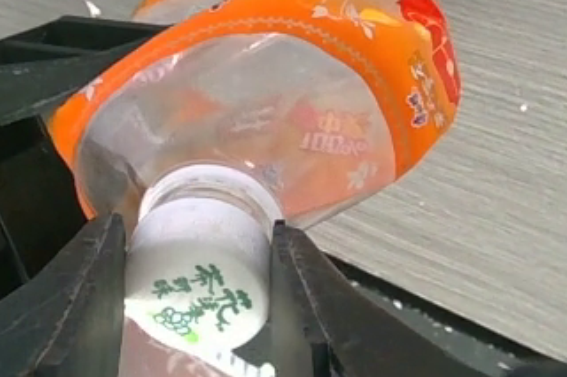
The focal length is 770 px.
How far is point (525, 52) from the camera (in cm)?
34.4
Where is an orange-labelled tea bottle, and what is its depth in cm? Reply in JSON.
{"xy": [263, 115], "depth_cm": 17.8}
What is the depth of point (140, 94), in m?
0.19
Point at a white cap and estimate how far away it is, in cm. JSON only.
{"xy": [201, 239], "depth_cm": 14.0}
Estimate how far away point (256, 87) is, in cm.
17.9
